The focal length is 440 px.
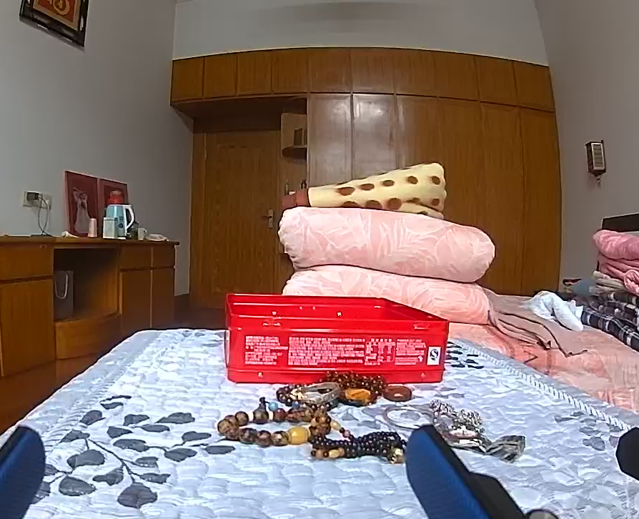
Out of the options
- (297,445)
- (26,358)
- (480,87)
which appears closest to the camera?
(297,445)

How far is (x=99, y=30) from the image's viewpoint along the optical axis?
107.54 inches

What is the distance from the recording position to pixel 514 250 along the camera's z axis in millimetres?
3644

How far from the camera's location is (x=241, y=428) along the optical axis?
0.994 feet

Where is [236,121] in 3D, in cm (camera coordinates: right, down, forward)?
(-83.2, -148.4, 447.5)

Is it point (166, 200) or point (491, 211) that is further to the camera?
point (166, 200)

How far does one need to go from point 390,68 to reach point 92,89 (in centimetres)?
254.9

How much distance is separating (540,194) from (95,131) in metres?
3.695

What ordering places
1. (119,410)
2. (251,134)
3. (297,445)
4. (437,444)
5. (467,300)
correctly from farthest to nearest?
(251,134)
(467,300)
(119,410)
(297,445)
(437,444)

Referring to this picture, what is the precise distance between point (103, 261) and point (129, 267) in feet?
0.629

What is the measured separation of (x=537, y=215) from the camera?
361.2cm

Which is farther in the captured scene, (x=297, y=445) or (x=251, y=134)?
(x=251, y=134)

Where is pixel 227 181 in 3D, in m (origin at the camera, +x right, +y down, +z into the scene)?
(-0.935, -0.827, 4.484)

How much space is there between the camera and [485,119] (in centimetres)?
366.9

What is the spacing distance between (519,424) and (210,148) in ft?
15.026

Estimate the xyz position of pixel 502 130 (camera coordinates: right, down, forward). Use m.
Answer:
(1.694, -1.180, 3.651)

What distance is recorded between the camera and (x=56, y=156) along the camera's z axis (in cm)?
238.5

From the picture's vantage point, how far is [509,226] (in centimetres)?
365.0

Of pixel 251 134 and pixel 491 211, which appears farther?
pixel 251 134

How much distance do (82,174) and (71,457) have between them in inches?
116.06

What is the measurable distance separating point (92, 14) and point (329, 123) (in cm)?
219.7

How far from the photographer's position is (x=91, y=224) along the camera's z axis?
2.353m

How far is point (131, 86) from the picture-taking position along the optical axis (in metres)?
3.257
